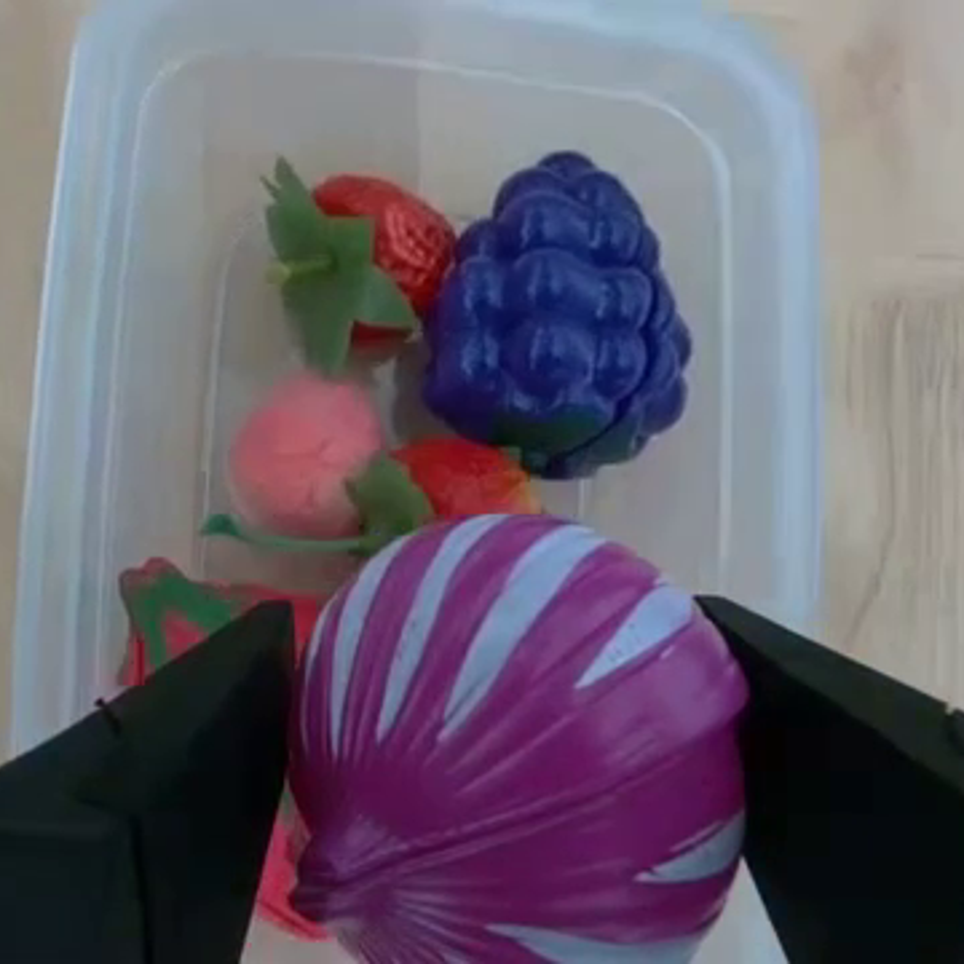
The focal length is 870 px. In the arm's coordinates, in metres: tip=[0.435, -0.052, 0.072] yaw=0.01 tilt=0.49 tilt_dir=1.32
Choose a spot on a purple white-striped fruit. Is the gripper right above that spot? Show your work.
Purple white-striped fruit: at (515, 737)
Where the gripper would land: (489, 637)
Offset right in the image ≈ -0.004 m
Offset up in the image ≈ -0.007 m
Image right, in the arm's axes = (cos(yaw), sin(yaw)) = (cos(0.01), sin(0.01)) = (1.000, 0.010)
Image up, in the arm's axes = (-sin(yaw), cos(yaw)) = (-0.010, 1.000)
Move = offset right * image right + offset up * image up = -0.004 * (1.000, 0.010) + (-0.007) * (-0.010, 1.000) = (-0.004, -0.007) m
Goal = tip + move = (0.435, -0.052) + (-0.004, -0.007) = (0.431, -0.059) m
Length of the move = sqrt((-0.004)^2 + (-0.007)^2) = 0.008 m
Lined up (within 0.02 m)? 0.008 < 0.02, so yes
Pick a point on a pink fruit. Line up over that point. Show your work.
Pink fruit: at (303, 448)
Where the gripper would land: (489, 637)
Offset right in the image ≈ -0.023 m
Offset up in the image ≈ 0.030 m
Image right, in the arm's axes = (cos(yaw), sin(yaw)) = (cos(0.01), sin(0.01)) = (1.000, 0.010)
Image up, in the arm's axes = (-sin(yaw), cos(yaw)) = (-0.010, 1.000)
Move = offset right * image right + offset up * image up = -0.023 * (1.000, 0.010) + 0.030 * (-0.010, 1.000) = (-0.023, 0.030) m
Goal = tip + move = (0.435, -0.052) + (-0.023, 0.030) = (0.412, -0.022) m
Length of the move = sqrt((-0.023)^2 + 0.030^2) = 0.038 m
Lined up already (within 0.02 m)? 0.038 >= 0.02, so no
